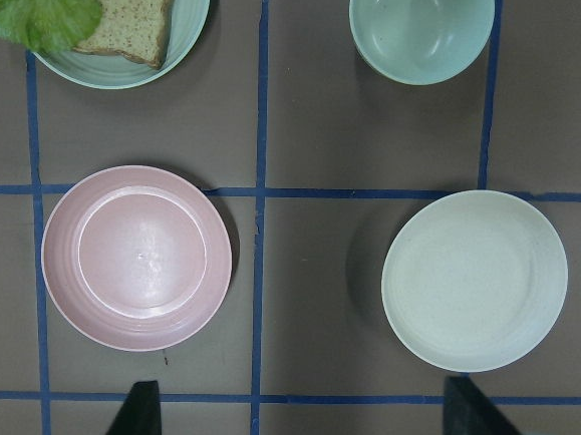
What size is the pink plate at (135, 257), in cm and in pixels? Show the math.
True size ≈ 20.1 cm
Edges: (41, 258), (231, 258)
Size in pixels = 231 - 41 = 190 px
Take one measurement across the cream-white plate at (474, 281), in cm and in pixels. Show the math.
True size ≈ 20.0 cm
Edges: (474, 190), (474, 372)
Size in pixels = 372 - 190 = 182 px
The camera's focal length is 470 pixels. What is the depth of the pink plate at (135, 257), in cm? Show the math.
Distance = focal length · true size / size in pixels = 470 · 20.1 / 190 = 49.7 cm
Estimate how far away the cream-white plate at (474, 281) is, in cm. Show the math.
Distance = focal length · true size / size in pixels = 470 · 20.0 / 182 = 51.6 cm
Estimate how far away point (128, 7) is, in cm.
46.1
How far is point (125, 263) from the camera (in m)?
0.514
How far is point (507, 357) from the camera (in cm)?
51.1
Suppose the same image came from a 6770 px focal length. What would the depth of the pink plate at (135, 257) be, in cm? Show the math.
Distance = focal length · true size / size in pixels = 6770 · 20.1 / 190 = 716.2 cm
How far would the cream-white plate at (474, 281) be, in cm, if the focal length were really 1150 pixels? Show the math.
Distance = focal length · true size / size in pixels = 1150 · 20.0 / 182 = 126.4 cm
